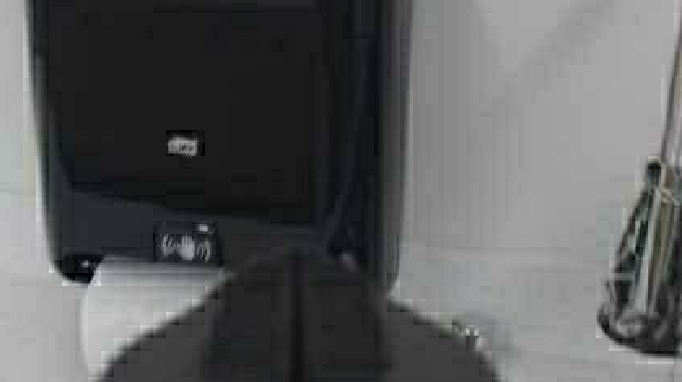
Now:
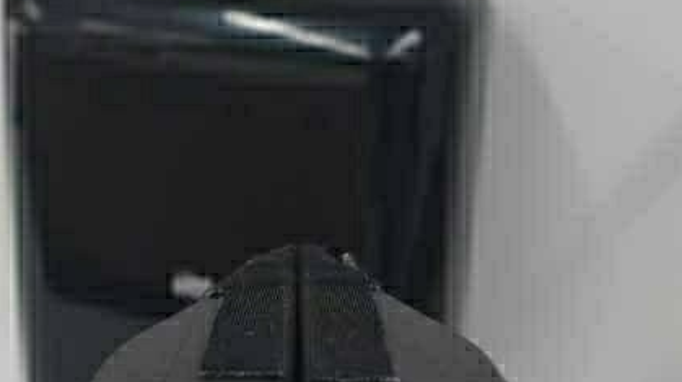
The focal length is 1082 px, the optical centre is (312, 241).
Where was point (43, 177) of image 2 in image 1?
[59, 66]
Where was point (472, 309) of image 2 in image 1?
[415, 171]
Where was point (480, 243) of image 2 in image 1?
[419, 114]
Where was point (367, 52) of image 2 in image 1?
out of view
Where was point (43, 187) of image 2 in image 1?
[60, 74]
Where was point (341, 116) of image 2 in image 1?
[296, 3]
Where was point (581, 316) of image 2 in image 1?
[503, 171]
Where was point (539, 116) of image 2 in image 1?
[462, 5]
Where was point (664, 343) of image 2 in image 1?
[571, 191]
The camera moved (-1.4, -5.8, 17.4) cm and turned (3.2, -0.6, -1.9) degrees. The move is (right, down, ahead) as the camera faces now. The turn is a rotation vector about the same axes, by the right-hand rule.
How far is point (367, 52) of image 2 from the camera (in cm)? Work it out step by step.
Same point in image 1: out of view, so can't triangulate
Depth by eye: about 61.3 cm
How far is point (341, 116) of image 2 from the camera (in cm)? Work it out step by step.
Same point in image 1: (296, 3)
Lens distortion: small
Corrected for the turn = (296, 3) rotated by (-3.2, 0.6, 1.9) degrees = (314, 65)
Shift in y = 65 - 116 = -51 px
Pixels from centre = 65 - 241 = -176 px
Depth = (focal length * move down - pixels from centre * move ahead) / shift = (1082 * (-5.8) - (-176) * 17.4) / (-51) = (-6275.6 - (-3062.4)) / (-51) = -3213.2 / (-51) = 63.0 cm
